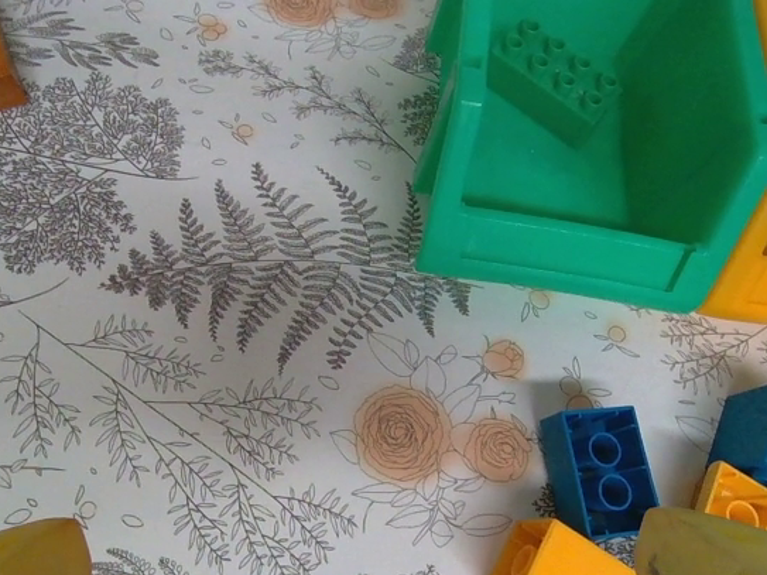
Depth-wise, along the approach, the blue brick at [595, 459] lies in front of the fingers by 9.8 cm.
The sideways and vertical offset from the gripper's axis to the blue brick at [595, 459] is 9.1 cm right and 6.0 cm down.
